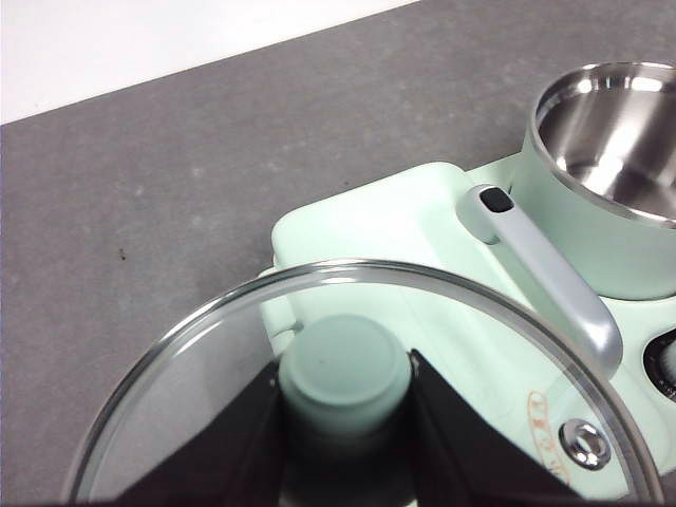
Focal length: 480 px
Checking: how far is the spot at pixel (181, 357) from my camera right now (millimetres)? Depth: 155 mm.
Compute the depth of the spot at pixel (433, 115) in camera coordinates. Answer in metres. About 0.556 m.
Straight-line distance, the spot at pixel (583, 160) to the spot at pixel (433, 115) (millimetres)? approx 196 mm
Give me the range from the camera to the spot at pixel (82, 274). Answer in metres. Its depth is about 0.455 m.
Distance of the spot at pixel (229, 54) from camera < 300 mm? no
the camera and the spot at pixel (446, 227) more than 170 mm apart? yes
